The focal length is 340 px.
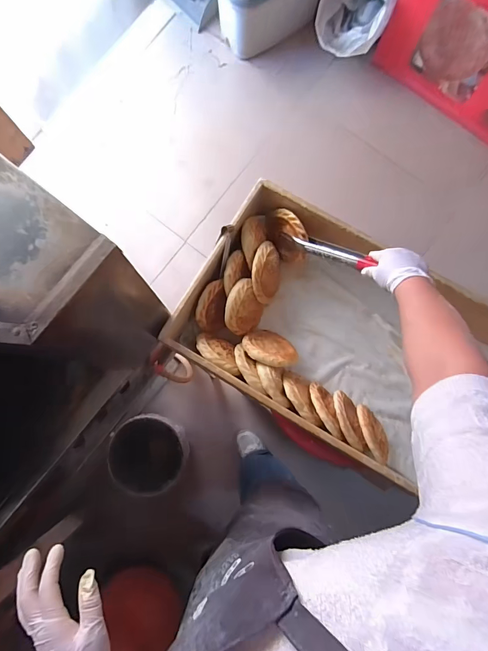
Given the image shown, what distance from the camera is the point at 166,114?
1707 millimetres

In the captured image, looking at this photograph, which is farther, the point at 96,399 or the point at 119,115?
the point at 119,115

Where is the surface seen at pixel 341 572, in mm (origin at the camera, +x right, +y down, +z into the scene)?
(71, 183, 237)

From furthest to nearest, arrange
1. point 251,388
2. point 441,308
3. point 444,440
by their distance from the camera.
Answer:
1. point 251,388
2. point 441,308
3. point 444,440

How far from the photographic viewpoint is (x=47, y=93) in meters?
1.580

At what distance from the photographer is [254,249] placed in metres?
0.776

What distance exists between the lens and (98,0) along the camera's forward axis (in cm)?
171.6

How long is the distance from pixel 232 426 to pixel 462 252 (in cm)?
160.4

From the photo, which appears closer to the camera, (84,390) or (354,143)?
(84,390)

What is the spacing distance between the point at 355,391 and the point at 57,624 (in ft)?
2.309

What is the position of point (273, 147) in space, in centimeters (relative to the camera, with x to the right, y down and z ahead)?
(15.1, -91.9, 193.1)

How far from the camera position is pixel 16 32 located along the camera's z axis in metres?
1.494

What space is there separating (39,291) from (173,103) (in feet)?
5.430

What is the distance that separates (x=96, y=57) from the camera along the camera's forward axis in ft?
5.341

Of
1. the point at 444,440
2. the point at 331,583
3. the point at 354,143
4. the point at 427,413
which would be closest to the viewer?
the point at 331,583

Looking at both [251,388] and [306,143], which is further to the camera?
[306,143]

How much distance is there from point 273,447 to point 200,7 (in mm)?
1975

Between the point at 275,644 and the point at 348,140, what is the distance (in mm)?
2126

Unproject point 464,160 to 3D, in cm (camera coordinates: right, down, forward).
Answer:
(101.6, -74.0, 171.5)

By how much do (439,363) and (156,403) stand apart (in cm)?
108.9

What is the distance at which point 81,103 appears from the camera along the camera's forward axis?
162.4 cm

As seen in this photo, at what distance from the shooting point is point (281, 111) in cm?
179.4

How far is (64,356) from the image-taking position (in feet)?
2.361
